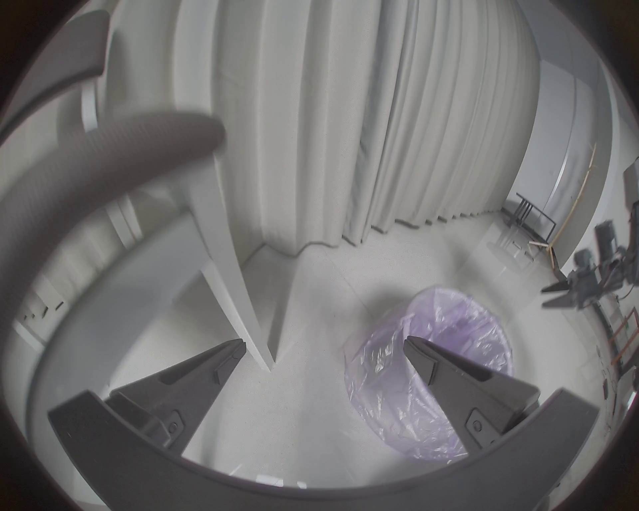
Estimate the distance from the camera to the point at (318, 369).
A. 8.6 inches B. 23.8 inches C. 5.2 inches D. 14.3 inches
D.
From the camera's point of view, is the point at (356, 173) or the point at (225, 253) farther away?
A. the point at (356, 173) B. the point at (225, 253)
A.
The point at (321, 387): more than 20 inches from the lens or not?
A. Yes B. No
B.
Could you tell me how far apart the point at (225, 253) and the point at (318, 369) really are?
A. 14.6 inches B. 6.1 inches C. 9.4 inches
A.
